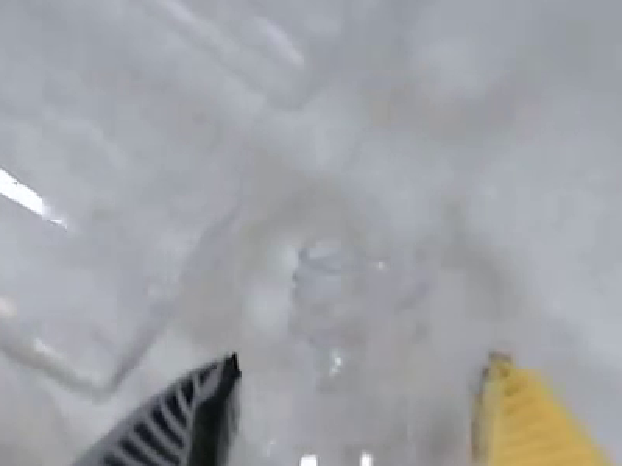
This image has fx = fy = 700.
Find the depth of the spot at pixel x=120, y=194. Around 13.7 centimeters
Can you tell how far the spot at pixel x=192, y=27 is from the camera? Around 12.6 centimeters
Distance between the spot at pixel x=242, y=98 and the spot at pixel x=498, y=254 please Around 5.7 centimeters
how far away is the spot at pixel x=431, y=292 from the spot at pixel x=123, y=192 Around 6.3 centimeters
